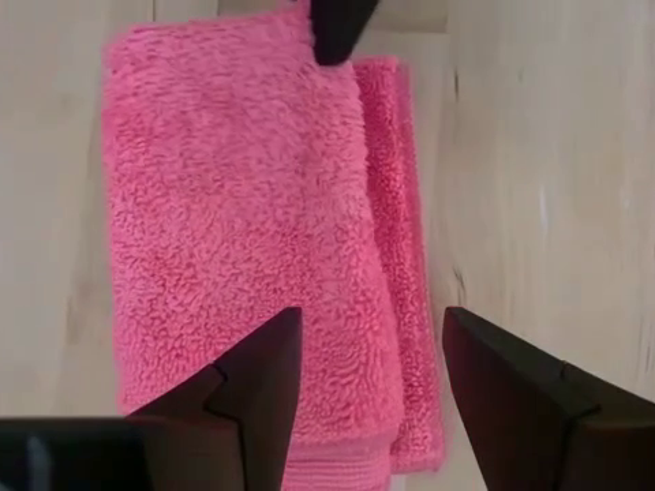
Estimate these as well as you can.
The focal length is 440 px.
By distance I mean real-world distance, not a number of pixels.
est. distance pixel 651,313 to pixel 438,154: 9.7cm
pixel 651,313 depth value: 15.7cm
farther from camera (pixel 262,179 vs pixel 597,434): pixel 262,179
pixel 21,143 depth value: 18.2cm
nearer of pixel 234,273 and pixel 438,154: pixel 234,273
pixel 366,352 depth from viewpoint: 13.6cm
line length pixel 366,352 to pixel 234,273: 4.9cm
